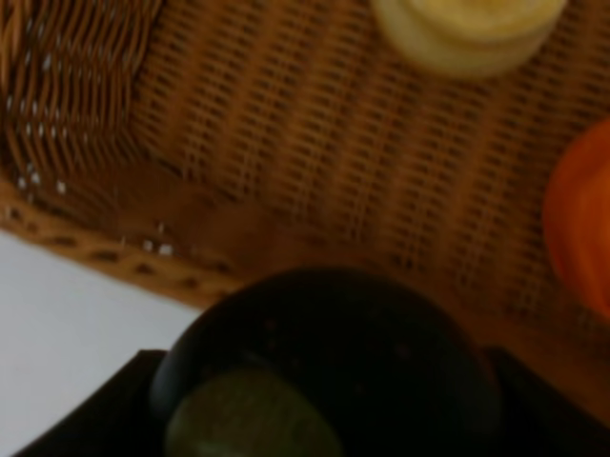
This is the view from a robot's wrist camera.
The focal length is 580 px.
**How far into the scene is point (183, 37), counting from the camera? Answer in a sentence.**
Point (183, 37) is at a depth of 25.4 cm.

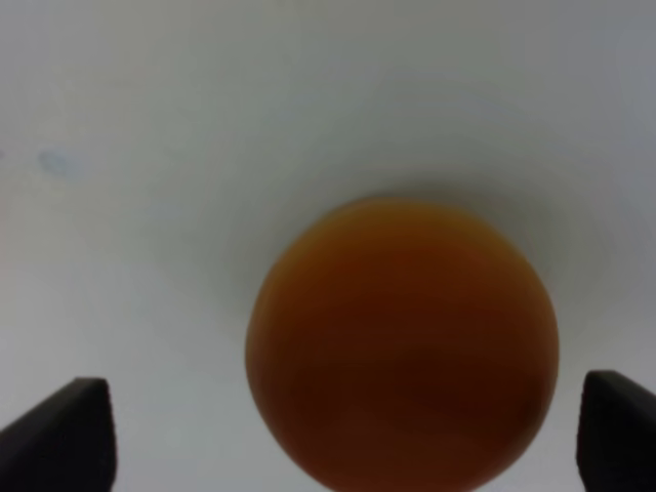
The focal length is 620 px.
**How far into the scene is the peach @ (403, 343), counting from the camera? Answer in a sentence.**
The peach @ (403, 343) is at a depth of 13.7 cm.

